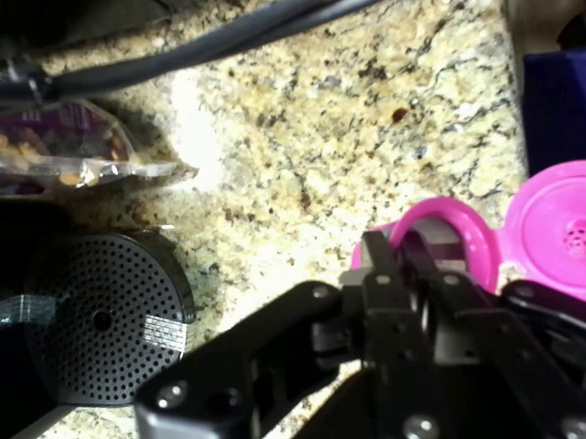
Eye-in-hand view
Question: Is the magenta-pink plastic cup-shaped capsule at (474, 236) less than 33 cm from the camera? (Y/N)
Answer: Y

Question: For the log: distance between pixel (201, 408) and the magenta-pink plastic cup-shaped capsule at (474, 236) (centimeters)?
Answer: 12 cm

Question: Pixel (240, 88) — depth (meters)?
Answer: 0.31 m

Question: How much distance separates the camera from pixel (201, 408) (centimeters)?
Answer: 8 cm

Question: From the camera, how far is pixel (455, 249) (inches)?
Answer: 6 in

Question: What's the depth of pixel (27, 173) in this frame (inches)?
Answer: 10 in

